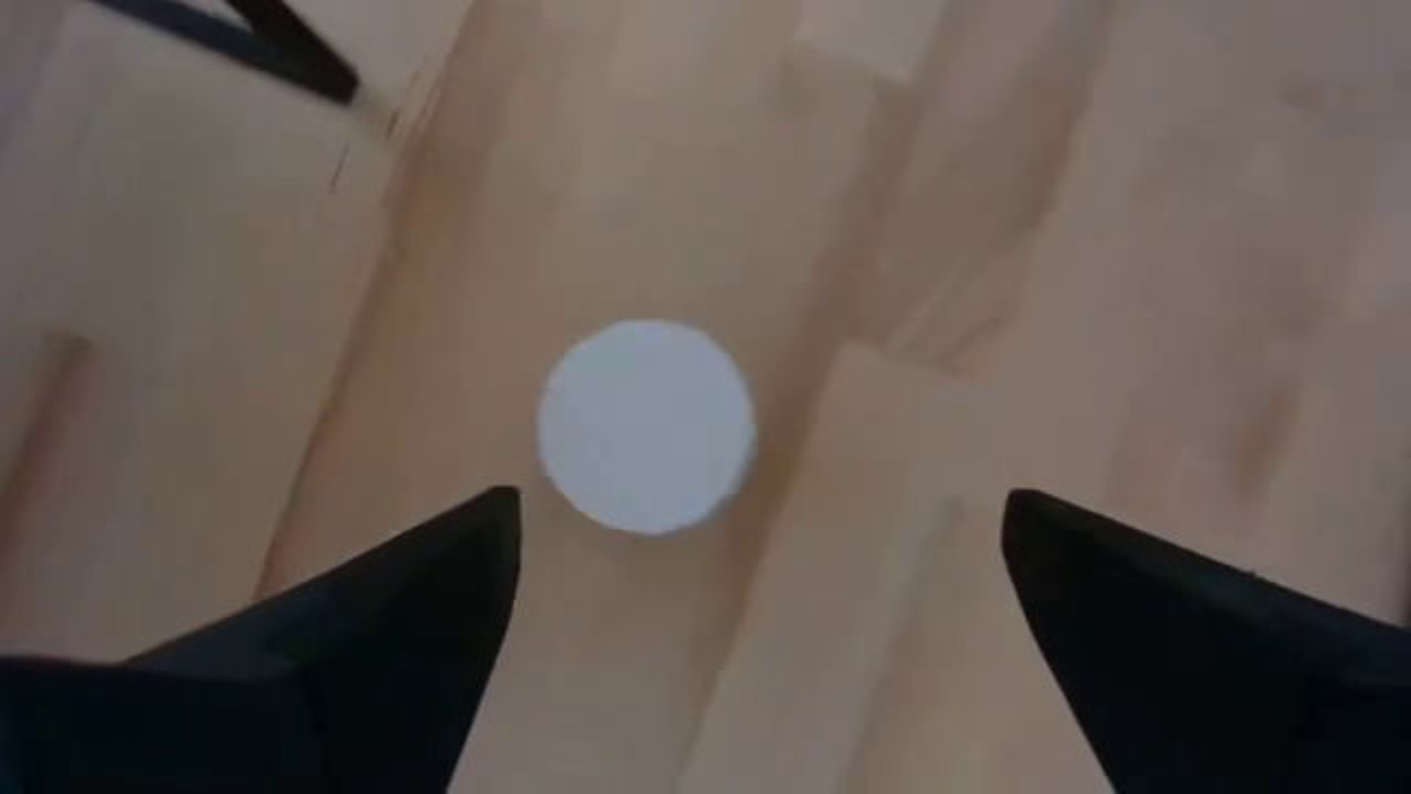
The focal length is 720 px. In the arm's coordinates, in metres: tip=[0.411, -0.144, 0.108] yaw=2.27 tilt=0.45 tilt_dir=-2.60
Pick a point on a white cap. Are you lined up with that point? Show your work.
White cap: pixel (644, 426)
Spot straight below the gripper: (718, 500)
Offset right in the image ≈ -0.021 m
Offset up in the image ≈ 0.018 m
Image right, in the arm's axes = (cos(yaw), sin(yaw)) = (cos(2.27), sin(2.27)) = (-0.644, 0.765)
Image up, in the arm's axes = (-sin(yaw), cos(yaw)) = (-0.765, -0.644)
Move = offset right · image right + offset up · image up = -0.021 · (-0.644, 0.765) + 0.018 · (-0.765, -0.644) = (0.000, -0.028) m
Target = tip + move = (0.411, -0.144) + (0.000, -0.028) = (0.411, -0.172) m
Length of the move = √(0.000² + (-0.028)²) = 0.028 m
Lined up (within 0.02 m)? 0.028 ≥ 0.02, so no
